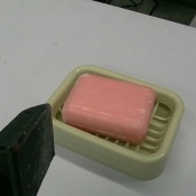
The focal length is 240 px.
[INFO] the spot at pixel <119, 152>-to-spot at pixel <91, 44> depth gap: 14 cm
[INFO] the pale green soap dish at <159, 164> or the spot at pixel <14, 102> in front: the pale green soap dish at <159, 164>
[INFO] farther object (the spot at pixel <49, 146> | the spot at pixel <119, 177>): the spot at pixel <119, 177>
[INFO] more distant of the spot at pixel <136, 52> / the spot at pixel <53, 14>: the spot at pixel <53, 14>
